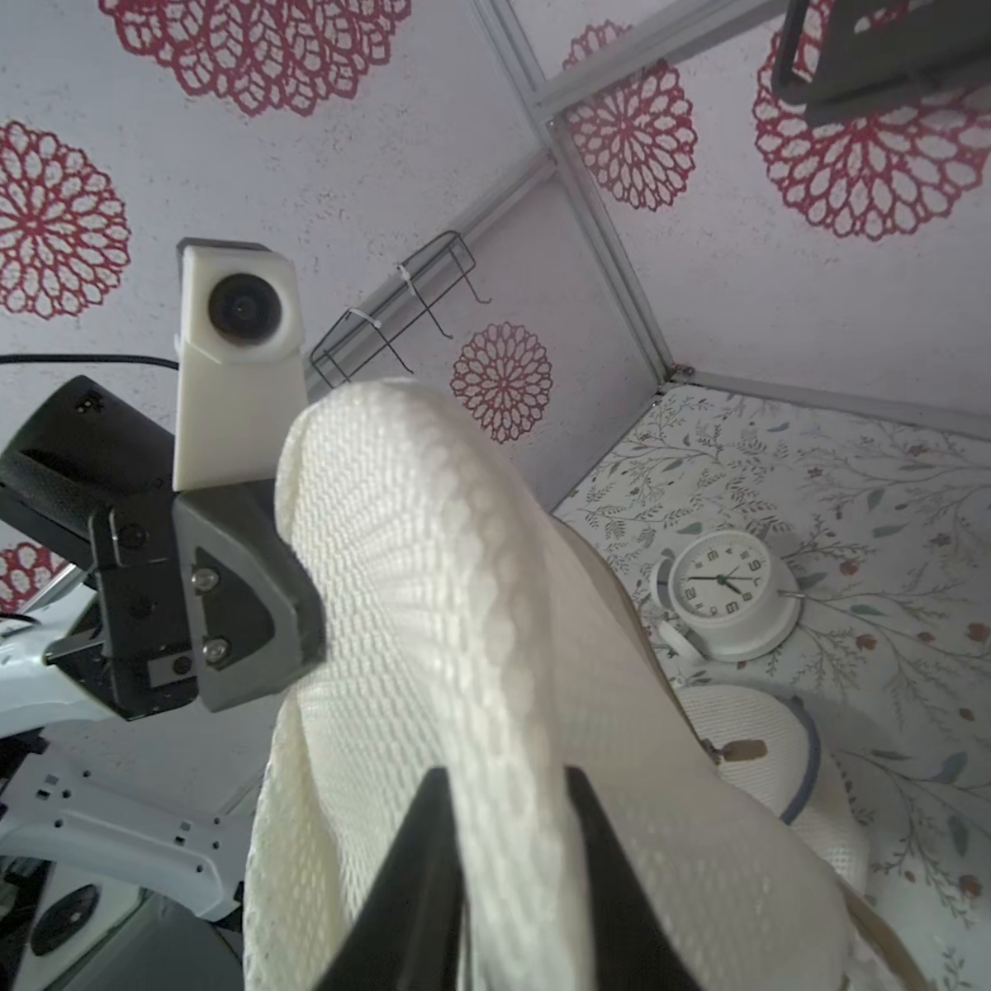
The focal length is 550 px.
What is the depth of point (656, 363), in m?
0.939
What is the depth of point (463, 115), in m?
0.716
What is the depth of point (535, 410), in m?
0.881
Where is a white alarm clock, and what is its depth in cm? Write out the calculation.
Position in the image: (721, 583)
Edges: (664, 606), (796, 585)
Apparent size = √((796 − 664)² + (606 − 585)²) = 134 px
Actual size ≈ 12.1 cm
Distance = focal length × actual size ÷ apparent size = 550 × 12.1 ÷ 134 = 49.7 cm
